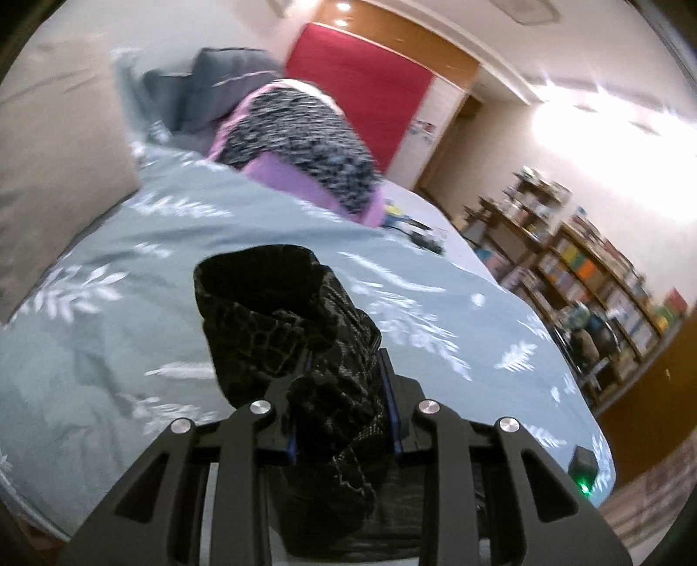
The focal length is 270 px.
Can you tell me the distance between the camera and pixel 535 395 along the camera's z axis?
53.4cm

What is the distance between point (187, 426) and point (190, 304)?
0.312 metres

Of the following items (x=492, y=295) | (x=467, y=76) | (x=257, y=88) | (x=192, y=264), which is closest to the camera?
(x=192, y=264)

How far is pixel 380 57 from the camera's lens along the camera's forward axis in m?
2.352

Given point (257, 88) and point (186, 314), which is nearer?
point (186, 314)

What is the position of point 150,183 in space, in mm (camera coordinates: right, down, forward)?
(-446, -232, 456)

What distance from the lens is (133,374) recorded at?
21.2 centimetres

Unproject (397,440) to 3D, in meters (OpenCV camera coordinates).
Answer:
(0.015, 0.044, 0.065)

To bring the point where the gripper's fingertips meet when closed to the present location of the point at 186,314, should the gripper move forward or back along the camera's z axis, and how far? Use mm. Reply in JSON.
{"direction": "forward", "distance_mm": 182}

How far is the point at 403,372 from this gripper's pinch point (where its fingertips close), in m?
0.334

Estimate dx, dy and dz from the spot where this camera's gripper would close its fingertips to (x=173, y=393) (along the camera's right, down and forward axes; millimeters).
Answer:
(-187, 82, 98)

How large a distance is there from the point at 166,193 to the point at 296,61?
126.76 inches

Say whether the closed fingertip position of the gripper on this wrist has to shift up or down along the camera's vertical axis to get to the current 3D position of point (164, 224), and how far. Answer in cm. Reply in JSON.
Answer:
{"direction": "up", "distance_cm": 14.6}

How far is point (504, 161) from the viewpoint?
131.83 inches

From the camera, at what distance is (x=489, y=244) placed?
3.277 m

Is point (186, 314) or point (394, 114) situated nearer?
point (186, 314)

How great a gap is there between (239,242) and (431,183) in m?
5.897

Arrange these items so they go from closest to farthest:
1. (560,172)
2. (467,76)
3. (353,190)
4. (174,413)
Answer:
1. (174,413)
2. (353,190)
3. (560,172)
4. (467,76)

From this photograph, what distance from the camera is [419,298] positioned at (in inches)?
25.48

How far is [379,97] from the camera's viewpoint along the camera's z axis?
2.689 metres

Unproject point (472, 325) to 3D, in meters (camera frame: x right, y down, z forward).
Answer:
(0.343, 0.106, 0.663)

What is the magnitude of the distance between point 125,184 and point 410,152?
3.840 meters

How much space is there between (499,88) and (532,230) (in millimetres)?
2719

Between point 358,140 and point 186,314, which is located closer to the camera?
point 186,314

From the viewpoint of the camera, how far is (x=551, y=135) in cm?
246.5

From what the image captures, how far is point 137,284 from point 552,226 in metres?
3.413

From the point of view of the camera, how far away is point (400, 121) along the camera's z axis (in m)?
2.874
